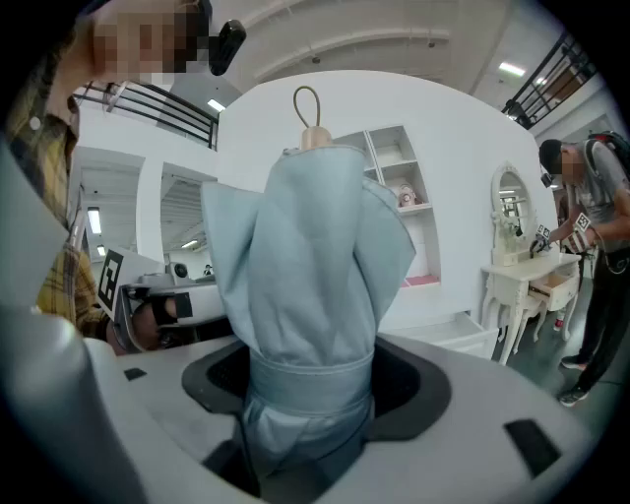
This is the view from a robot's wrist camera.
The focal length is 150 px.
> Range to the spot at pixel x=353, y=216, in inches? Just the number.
2.6
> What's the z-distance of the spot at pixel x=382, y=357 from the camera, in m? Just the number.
0.072
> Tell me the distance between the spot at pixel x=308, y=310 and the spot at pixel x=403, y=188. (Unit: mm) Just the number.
1172
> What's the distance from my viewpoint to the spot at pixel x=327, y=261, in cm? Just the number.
6.6
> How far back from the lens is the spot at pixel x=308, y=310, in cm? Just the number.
6.8
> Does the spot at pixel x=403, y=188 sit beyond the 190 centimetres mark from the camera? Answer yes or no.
No.
